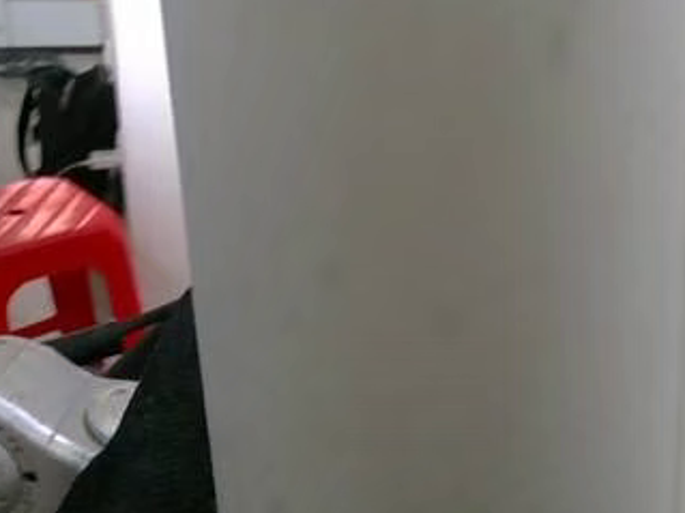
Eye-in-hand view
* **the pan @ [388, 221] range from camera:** Not in frame
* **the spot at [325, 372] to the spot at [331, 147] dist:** 1.6 cm
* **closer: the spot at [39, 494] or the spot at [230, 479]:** The spot at [230, 479]
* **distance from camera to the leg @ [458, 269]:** 5.7 cm
